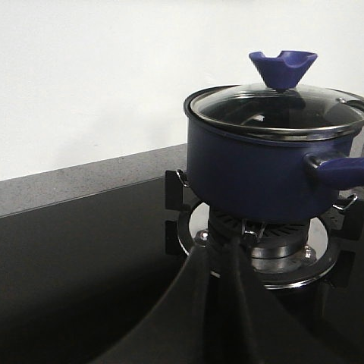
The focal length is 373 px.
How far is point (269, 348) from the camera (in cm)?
6.5
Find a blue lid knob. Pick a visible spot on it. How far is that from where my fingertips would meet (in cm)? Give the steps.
Where the fingertips would meet: pixel (214, 273), depth ≈ 11.6 cm
Blue lid knob: pixel (282, 67), depth ≈ 29.9 cm
Forward = object depth − fingertip depth = 29.9 − 11.6 = 18.3 cm
Right of the fingertips ≈ 5.3 cm
Down from the fingertips ≈ -11.3 cm
Straight-line distance = √(forward² + right² + down²) = √(18.3² + 5.3² + (-11.3)²) = 22.2 cm
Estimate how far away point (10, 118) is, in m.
0.465
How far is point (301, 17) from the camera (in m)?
0.669
